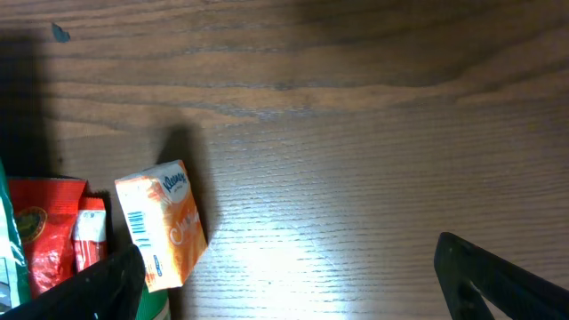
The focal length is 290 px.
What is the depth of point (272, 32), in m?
0.198
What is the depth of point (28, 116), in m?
0.223
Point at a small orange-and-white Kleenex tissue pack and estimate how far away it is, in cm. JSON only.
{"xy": [155, 191], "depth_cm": 17.0}
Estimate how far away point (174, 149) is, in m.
0.218
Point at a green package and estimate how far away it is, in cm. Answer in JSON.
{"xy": [14, 288], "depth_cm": 20.1}
